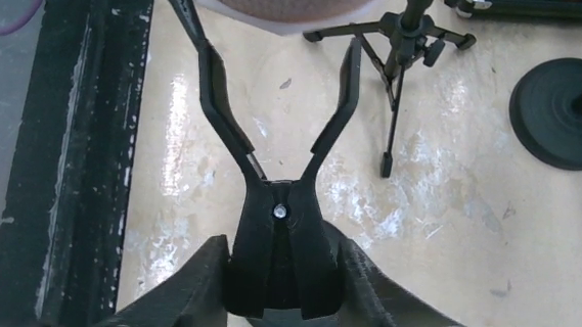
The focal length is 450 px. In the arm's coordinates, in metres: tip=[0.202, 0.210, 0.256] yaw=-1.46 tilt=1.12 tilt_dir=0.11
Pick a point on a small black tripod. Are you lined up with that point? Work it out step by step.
Small black tripod: at (408, 27)
Where the gripper would land if lowered straight down: (288, 310)
Gap right in the image: about 0.092 m
Gap up in the image: about 0.199 m
Image right, in the arm's axes = (cos(yaw), sin(yaw)) = (cos(-1.46), sin(-1.46)) = (0.111, -0.994)
Image up, in the arm's axes = (-sin(yaw), cos(yaw)) = (0.994, 0.111)
Move = gap right * image right + gap up * image up = 0.092 * (0.111, -0.994) + 0.199 * (0.994, 0.111) = (0.208, -0.069) m
Goal = tip + move = (0.202, 0.210) + (0.208, -0.069) = (0.410, 0.141) m
Length of the move = sqrt(0.208^2 + (-0.069)^2) = 0.219 m
Lined up (within 0.02 m)? 0.219 >= 0.02, so no
